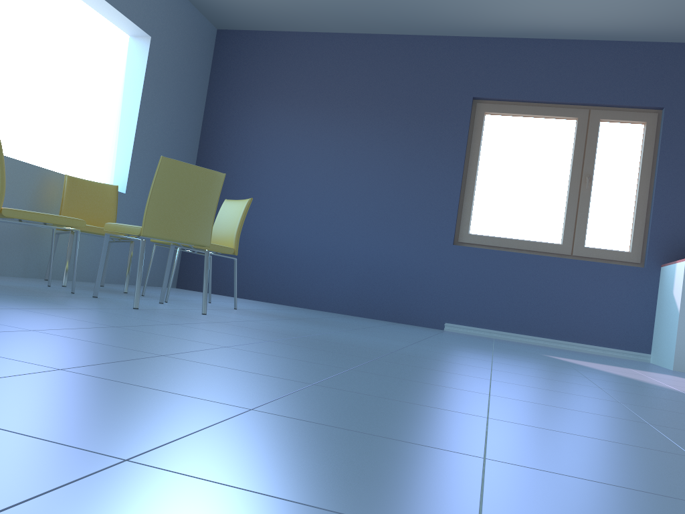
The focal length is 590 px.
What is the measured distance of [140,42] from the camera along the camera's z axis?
473cm

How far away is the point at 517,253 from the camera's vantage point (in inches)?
189

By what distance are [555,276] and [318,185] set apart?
2.14 m

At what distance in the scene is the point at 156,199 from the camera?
272 cm

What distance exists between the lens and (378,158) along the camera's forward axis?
5.17m

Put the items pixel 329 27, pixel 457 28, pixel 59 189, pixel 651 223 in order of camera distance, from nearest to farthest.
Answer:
pixel 59 189
pixel 651 223
pixel 457 28
pixel 329 27

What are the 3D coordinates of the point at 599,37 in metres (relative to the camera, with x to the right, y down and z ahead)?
(2.05, -1.76, 4.74)

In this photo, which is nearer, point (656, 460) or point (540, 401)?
point (656, 460)

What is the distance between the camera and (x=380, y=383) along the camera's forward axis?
4.96 ft

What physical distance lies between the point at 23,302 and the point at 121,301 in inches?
30.0

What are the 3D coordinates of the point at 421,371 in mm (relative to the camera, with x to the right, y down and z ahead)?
(251, 364, 1891)

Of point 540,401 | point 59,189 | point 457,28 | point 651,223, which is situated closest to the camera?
point 540,401

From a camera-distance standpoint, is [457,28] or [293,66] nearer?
[457,28]

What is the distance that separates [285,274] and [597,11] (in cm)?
322

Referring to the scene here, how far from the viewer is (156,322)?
222cm

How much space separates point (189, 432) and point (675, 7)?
4.64m

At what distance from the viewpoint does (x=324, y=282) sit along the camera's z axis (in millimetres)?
5192

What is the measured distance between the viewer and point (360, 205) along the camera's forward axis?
17.0ft

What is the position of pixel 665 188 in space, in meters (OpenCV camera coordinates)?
(2.49, -0.53, 4.57)

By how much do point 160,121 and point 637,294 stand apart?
407cm

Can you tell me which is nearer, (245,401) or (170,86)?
(245,401)

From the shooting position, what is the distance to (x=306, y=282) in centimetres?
524

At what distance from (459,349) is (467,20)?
2.98 meters
